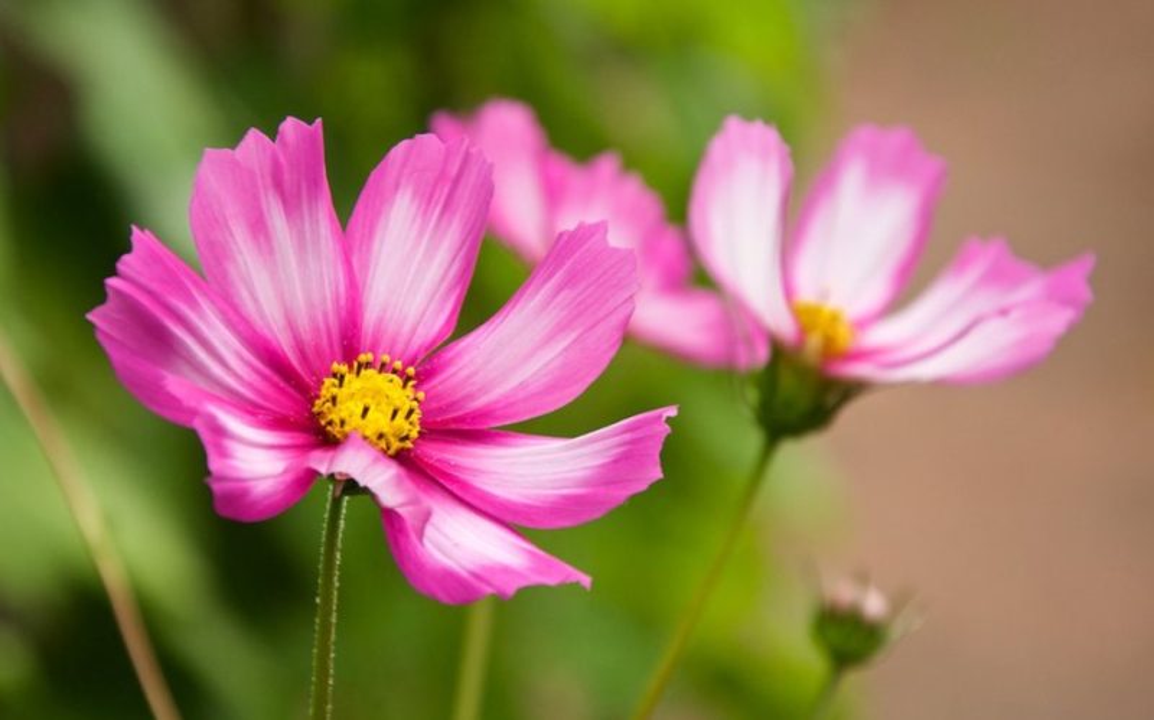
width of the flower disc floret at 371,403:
0.013 metres
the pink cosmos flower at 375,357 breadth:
0.068 metres
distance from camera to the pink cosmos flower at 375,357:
0.311 metres
